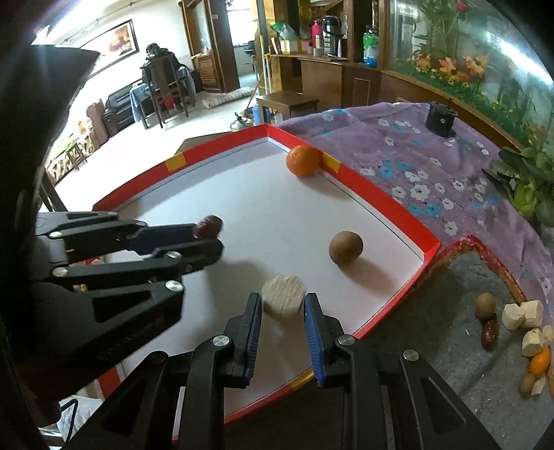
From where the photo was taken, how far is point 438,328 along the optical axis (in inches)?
4.75

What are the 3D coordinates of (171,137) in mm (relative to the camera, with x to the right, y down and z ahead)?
(-1227, -1239, 1988)

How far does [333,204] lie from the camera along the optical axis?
0.638 feet

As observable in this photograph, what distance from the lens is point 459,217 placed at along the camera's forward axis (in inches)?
7.06

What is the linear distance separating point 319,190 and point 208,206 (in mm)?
111

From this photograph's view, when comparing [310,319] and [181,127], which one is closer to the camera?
[310,319]

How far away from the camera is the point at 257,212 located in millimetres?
192

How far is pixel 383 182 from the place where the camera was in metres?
0.219

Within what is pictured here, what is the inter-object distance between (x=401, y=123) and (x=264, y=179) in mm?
317

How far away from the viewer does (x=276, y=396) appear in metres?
0.085

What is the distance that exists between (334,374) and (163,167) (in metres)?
0.267

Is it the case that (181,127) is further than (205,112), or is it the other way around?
(205,112)

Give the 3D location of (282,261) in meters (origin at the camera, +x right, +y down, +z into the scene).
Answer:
(0.002, 0.011, 0.160)

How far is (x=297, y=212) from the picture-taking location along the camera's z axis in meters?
0.190

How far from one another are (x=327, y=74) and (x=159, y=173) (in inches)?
56.32

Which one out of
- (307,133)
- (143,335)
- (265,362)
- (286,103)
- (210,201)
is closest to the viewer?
(143,335)

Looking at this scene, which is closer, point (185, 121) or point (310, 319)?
point (310, 319)

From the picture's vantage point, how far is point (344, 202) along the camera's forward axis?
0.642 feet

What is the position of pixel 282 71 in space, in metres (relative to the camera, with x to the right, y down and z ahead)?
(0.024, -1.621, 1.489)

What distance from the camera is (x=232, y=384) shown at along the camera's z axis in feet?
0.213

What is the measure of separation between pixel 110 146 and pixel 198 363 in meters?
3.890

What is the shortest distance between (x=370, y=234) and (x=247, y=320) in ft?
0.425

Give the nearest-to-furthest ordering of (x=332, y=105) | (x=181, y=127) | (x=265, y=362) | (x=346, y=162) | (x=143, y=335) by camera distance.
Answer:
1. (x=143, y=335)
2. (x=265, y=362)
3. (x=346, y=162)
4. (x=332, y=105)
5. (x=181, y=127)
